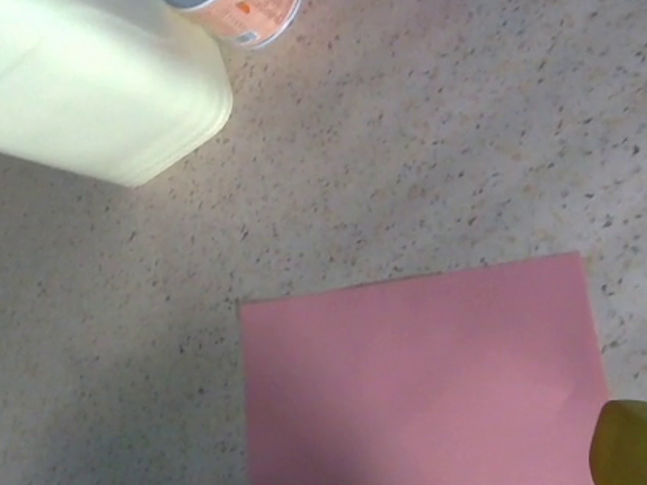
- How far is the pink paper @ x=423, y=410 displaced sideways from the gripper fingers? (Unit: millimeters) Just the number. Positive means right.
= 71
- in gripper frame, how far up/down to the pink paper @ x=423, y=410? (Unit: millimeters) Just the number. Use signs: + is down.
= 157
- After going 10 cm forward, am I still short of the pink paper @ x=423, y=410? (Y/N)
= Y
